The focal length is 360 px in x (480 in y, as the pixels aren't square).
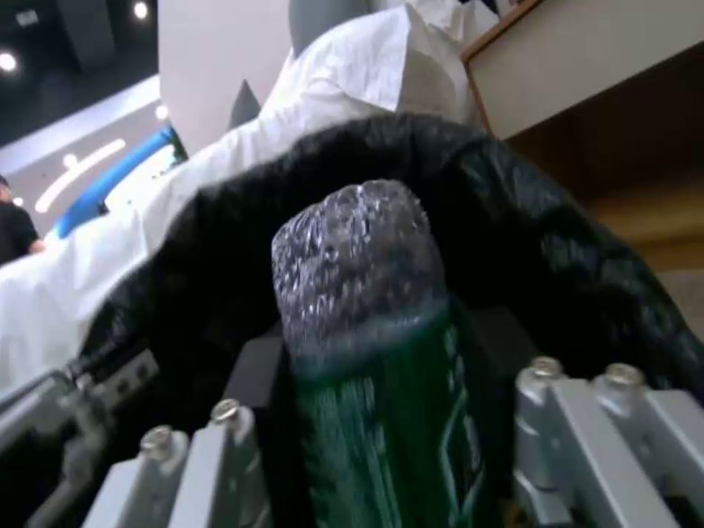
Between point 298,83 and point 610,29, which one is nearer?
point 610,29

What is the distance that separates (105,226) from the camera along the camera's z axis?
48.2cm

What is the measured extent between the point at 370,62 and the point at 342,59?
0.202 ft

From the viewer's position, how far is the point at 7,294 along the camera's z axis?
1.376 feet

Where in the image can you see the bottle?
(373, 351)

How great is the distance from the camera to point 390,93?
1.930 feet

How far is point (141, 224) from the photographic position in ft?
1.60

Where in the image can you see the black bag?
(557, 242)

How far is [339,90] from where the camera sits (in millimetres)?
649

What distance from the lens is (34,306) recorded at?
16.53 inches

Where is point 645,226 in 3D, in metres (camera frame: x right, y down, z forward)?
(0.537, -0.046, 0.656)

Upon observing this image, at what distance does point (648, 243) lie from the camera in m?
0.63

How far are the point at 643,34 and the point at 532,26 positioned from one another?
15.9cm

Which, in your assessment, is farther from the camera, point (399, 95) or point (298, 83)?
point (298, 83)

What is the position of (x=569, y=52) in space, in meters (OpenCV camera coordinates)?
(0.356, -0.256, 0.588)

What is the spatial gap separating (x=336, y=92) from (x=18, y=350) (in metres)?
0.53

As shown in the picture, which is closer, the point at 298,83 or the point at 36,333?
the point at 36,333

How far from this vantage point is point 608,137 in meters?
0.84

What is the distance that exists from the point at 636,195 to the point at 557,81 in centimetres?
29.9
